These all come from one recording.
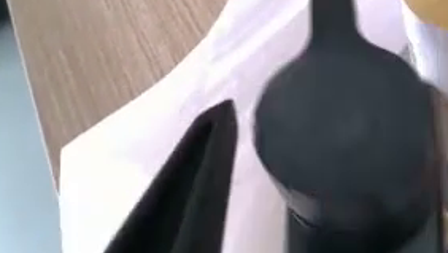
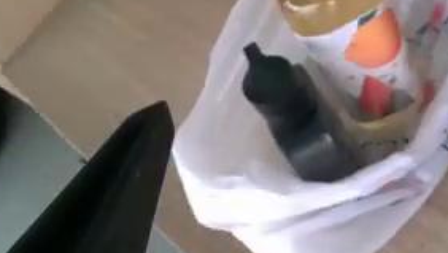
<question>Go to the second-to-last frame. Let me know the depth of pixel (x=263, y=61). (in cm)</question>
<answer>23.7</answer>
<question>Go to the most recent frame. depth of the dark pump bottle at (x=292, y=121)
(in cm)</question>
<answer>32.4</answer>
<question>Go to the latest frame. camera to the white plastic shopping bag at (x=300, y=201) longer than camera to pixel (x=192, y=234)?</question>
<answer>No.</answer>
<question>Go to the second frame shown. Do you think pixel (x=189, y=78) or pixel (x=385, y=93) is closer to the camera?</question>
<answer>pixel (x=385, y=93)</answer>
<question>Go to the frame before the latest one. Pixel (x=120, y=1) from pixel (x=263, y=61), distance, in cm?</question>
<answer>15.5</answer>
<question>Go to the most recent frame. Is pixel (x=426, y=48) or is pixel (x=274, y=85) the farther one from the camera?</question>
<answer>pixel (x=426, y=48)</answer>
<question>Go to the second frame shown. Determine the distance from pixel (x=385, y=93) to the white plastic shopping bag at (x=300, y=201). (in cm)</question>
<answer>9.2</answer>
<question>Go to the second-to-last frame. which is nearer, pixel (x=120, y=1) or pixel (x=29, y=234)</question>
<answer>pixel (x=120, y=1)</answer>
